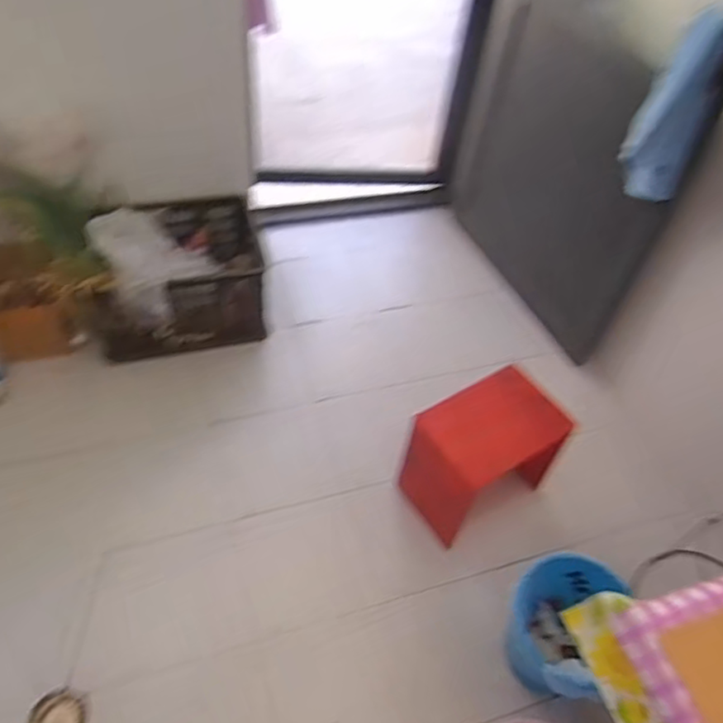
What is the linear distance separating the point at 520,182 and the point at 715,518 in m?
1.217

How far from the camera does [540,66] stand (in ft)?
6.240

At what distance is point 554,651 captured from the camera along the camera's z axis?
55.41 inches

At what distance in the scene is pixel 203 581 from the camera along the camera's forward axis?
164.2 cm

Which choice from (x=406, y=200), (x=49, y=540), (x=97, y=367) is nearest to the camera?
(x=49, y=540)

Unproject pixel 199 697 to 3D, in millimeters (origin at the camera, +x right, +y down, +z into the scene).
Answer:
(-337, 702, 1296)

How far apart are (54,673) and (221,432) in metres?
0.719

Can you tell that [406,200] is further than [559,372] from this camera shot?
Yes

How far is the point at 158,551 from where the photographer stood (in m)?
1.655

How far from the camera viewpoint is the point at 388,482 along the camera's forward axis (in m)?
1.755

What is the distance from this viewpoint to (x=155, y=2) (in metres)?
1.573

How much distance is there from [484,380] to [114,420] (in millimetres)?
1031

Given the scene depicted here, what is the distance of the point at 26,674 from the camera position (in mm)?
1316

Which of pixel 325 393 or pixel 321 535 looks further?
pixel 325 393

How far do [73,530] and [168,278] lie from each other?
687 millimetres

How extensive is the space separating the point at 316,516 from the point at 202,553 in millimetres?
320

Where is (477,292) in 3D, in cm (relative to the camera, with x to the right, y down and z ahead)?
(38.8, -23.0, 212.1)

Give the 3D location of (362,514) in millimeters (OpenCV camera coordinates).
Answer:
(2, 421, 1720)

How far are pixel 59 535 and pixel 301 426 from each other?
686 mm

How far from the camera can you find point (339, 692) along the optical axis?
1386 millimetres

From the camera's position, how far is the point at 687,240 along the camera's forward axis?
1587 millimetres

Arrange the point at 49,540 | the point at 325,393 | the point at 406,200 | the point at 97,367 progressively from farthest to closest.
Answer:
the point at 406,200, the point at 325,393, the point at 97,367, the point at 49,540

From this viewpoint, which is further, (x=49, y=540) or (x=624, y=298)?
(x=624, y=298)
